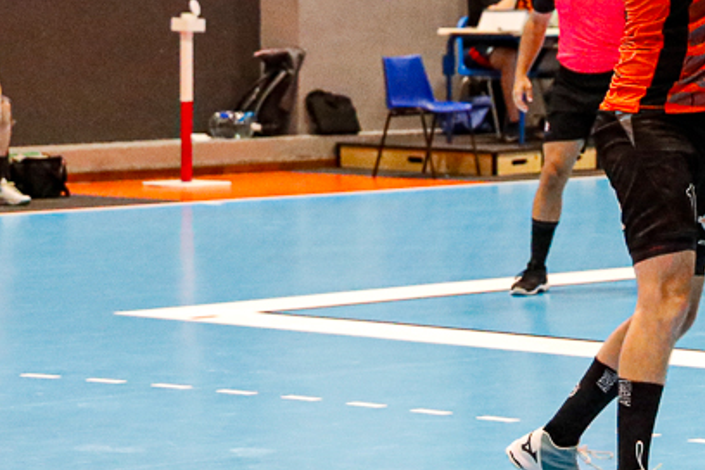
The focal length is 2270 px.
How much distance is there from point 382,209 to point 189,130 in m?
2.25

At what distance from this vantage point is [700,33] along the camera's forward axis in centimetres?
613

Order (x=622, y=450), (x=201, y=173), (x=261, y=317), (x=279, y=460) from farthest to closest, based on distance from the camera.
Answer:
(x=201, y=173)
(x=261, y=317)
(x=279, y=460)
(x=622, y=450)

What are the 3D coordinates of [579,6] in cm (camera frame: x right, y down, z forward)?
(113, -113, 1124)

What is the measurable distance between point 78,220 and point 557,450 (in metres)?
8.93

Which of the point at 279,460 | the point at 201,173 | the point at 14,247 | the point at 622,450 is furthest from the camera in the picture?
the point at 201,173

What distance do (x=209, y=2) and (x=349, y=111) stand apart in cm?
162

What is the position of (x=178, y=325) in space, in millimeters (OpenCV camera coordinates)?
(-775, 405, 10114)

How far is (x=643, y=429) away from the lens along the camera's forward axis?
607cm

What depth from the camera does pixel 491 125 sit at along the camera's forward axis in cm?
2052

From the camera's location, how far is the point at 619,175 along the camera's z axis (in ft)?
20.4

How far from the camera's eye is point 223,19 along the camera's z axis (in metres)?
20.5

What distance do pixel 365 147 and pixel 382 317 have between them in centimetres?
935

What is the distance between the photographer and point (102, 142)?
1969cm

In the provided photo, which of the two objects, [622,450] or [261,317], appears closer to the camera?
[622,450]

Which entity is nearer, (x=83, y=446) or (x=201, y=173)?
(x=83, y=446)

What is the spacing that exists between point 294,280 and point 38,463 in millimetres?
4684

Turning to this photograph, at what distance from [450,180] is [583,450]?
12.1 metres

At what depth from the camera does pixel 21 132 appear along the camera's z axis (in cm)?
1922

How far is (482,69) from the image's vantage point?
19530mm

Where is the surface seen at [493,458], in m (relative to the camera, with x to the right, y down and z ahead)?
(0.45, 0.71, 7.24)

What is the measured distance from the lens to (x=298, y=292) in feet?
36.9

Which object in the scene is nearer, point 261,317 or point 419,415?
point 419,415
